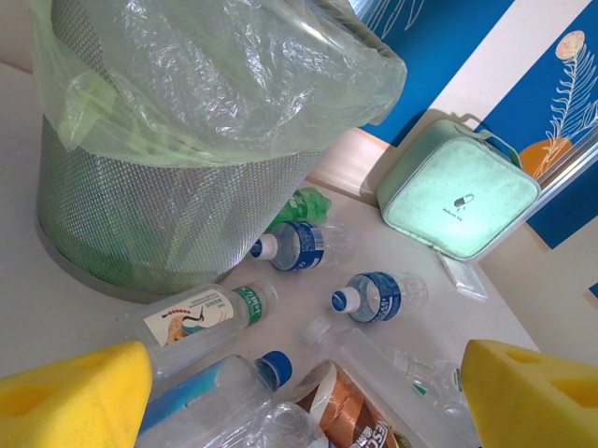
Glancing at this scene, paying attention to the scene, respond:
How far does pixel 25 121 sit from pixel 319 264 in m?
0.398

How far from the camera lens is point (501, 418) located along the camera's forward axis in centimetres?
7.7

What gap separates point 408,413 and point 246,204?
0.247m

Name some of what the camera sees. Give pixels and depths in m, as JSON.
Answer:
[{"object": "brown-labelled bottle", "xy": [350, 422], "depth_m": 0.298}, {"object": "white-and-green-labelled bottle", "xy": [202, 313], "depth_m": 0.297}, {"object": "green bottle", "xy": [303, 206], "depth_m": 0.518}, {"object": "blue-capped bottle", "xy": [229, 385], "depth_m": 0.274}]

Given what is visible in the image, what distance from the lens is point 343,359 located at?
35.6 centimetres

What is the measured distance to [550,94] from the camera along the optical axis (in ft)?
2.352

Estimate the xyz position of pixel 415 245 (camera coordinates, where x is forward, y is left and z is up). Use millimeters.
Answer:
(761, -240, -45)

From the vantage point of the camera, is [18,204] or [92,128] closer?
[92,128]

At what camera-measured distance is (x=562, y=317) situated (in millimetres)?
769

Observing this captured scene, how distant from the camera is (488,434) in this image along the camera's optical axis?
0.083m

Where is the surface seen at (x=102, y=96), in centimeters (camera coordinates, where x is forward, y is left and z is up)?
(20.4, 11.1, 7.1)

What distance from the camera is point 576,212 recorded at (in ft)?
2.637

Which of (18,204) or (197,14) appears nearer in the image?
(197,14)

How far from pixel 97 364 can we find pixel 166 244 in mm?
225

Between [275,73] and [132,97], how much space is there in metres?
0.080

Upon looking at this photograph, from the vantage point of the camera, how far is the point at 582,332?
0.730 meters

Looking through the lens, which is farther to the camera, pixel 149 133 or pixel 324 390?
pixel 324 390

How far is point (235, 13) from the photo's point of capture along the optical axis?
0.170 meters
